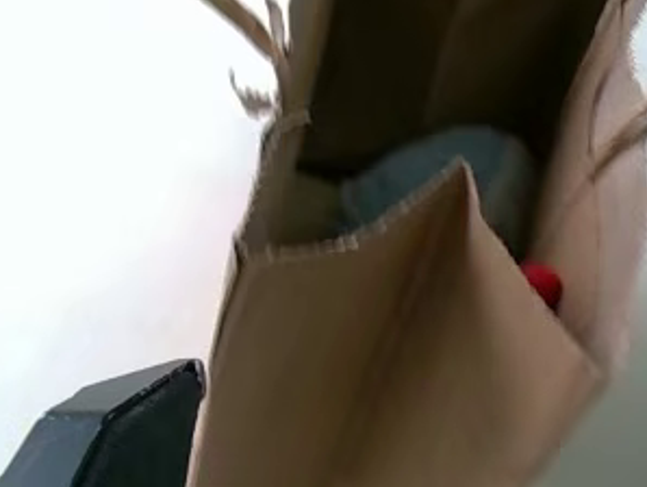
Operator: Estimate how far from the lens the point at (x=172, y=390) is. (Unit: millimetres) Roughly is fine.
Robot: 94
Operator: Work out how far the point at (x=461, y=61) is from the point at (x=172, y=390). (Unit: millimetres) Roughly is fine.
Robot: 203
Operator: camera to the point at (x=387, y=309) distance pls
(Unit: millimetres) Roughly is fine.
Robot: 177
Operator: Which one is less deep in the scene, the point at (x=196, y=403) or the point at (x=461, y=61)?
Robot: point at (x=196, y=403)
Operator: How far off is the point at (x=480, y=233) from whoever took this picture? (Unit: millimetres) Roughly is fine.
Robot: 159
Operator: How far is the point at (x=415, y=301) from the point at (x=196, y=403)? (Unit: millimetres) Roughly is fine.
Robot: 81
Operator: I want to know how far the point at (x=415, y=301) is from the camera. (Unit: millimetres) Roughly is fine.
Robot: 177
